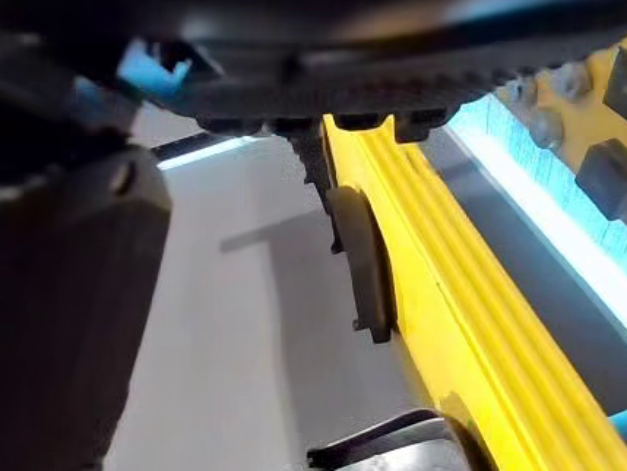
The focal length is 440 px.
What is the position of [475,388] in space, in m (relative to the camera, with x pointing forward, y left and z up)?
(0.292, -0.103, -0.098)

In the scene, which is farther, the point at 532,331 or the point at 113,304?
the point at 532,331

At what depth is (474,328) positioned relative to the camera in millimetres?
271

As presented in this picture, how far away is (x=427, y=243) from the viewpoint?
0.312 m

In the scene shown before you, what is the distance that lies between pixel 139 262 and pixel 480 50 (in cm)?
5.6

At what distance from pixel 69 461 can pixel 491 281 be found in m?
0.266

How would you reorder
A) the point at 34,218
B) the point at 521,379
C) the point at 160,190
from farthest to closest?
the point at 521,379 → the point at 160,190 → the point at 34,218

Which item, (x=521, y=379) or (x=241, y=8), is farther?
(x=521, y=379)

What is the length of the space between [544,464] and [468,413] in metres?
0.109

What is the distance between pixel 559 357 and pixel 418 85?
0.795 feet

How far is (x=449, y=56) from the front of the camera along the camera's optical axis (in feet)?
0.193

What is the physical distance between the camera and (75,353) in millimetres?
59

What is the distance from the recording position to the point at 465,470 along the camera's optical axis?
321 mm

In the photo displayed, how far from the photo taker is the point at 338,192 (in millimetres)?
463

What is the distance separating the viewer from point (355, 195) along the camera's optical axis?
461 mm

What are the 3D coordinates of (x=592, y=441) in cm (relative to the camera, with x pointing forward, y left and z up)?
(23.1, -13.8, -10.2)

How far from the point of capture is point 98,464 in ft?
0.248

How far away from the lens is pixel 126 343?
0.227 feet

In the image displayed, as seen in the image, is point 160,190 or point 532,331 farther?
point 532,331

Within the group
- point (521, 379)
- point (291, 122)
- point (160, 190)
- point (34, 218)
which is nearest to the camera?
point (34, 218)

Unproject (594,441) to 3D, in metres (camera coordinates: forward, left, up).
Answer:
(0.231, -0.138, -0.102)

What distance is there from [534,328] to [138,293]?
0.255 m

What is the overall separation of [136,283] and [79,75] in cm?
3.1
